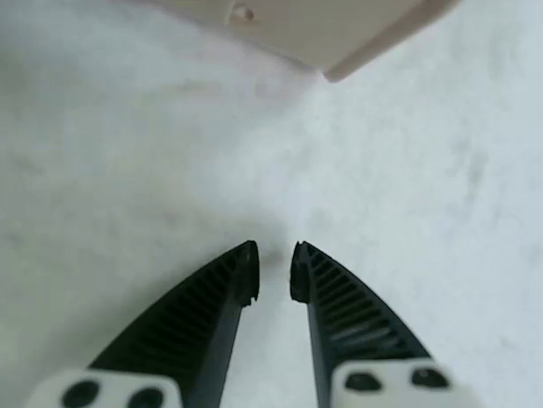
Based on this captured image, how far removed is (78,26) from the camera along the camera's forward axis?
119 mm

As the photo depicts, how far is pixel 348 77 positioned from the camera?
0.147 metres

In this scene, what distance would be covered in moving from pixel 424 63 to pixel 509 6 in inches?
2.03

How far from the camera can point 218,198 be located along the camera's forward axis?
13.6 centimetres

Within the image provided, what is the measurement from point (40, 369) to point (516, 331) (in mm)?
194

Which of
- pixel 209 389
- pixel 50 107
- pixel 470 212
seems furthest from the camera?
pixel 470 212

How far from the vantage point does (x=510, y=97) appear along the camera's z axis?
0.570 feet

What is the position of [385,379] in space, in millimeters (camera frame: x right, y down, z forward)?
(21, 33, 76)

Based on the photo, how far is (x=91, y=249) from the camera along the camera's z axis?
4.89 inches

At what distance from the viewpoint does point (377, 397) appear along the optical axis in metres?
0.073

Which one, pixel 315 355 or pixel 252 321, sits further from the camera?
pixel 252 321

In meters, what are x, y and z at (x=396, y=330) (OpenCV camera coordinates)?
(0.029, 0.029, 0.092)

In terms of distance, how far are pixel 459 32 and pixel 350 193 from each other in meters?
0.081

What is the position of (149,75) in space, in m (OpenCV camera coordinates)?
(-0.039, -0.041, 0.126)

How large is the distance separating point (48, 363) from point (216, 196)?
0.073 metres

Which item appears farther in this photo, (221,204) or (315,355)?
(221,204)

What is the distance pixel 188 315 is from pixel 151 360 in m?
0.014

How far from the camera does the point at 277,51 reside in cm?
13.5

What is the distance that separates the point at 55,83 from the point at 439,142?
0.460 ft

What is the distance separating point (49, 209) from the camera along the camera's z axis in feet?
0.393

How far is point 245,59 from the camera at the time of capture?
0.444 ft

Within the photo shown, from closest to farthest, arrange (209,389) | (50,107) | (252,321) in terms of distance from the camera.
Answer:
(209,389) → (50,107) → (252,321)

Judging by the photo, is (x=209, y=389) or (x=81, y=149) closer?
(x=209, y=389)
